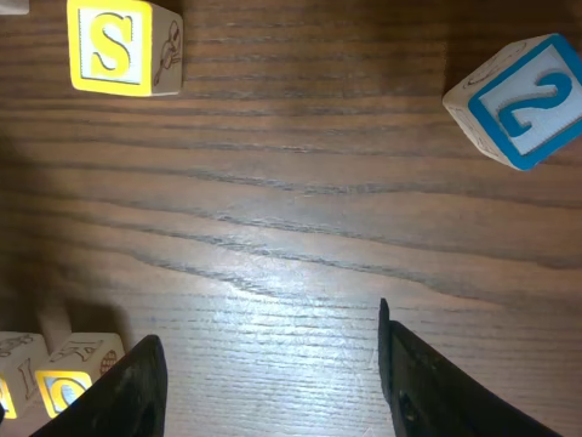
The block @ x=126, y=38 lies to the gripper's left.
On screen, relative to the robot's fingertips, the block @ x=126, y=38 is higher.
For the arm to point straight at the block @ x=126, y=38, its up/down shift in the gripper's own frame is 7 cm up.
